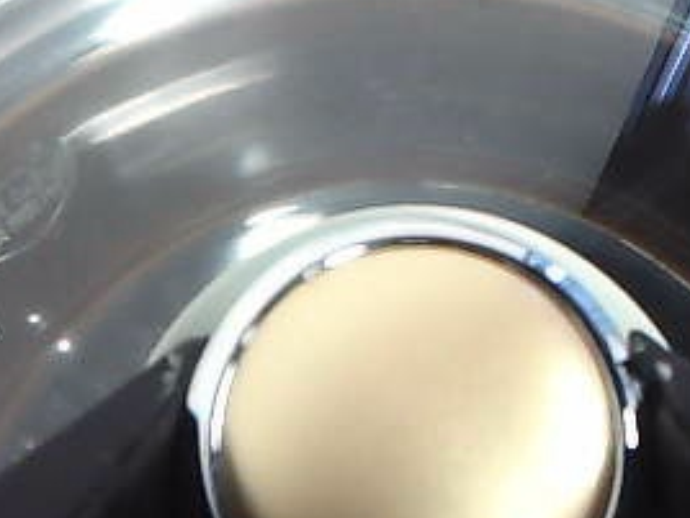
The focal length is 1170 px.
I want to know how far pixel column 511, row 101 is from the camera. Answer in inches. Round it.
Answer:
9
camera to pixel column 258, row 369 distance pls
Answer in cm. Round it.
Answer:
11
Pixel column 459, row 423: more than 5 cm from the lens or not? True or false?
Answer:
true
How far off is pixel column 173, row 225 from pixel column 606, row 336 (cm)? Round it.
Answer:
14
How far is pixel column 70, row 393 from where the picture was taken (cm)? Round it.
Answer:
24
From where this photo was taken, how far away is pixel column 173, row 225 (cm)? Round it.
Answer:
24
